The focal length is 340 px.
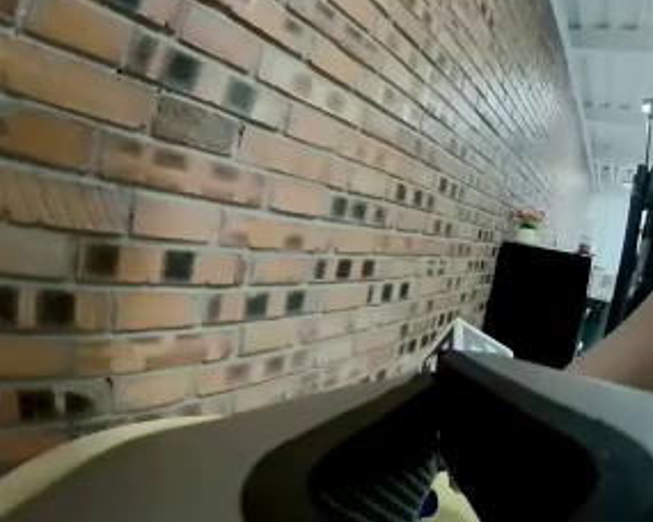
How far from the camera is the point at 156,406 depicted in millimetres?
513

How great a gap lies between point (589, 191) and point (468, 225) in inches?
143.80

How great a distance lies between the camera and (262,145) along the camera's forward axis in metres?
0.52

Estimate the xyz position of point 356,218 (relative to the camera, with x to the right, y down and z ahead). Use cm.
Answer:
(5.9, -8.6, 71.2)

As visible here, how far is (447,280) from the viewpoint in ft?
3.69

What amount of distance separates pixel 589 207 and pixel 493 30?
3.79 metres

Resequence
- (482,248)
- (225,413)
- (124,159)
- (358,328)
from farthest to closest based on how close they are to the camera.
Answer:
1. (482,248)
2. (358,328)
3. (225,413)
4. (124,159)

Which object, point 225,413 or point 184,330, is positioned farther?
point 225,413

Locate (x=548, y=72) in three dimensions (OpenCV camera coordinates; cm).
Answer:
(130.1, -113.4, 157.7)

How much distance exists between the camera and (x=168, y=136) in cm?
42.4

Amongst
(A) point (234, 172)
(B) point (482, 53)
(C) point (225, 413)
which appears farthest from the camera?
(B) point (482, 53)

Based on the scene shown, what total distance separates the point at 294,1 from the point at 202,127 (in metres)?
0.25

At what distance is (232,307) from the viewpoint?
0.57 m

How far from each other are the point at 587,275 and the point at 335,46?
1378 mm

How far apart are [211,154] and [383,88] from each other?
1.286 ft

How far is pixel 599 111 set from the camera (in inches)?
115.99

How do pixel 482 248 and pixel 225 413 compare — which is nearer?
pixel 225 413

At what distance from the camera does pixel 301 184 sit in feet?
1.94

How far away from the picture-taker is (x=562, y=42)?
1.74m

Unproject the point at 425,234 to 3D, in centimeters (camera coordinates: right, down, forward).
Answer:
(26.8, -6.9, 93.4)

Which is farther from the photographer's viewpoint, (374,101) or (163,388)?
(374,101)

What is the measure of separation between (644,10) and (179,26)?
3.29 metres

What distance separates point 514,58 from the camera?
112.8cm
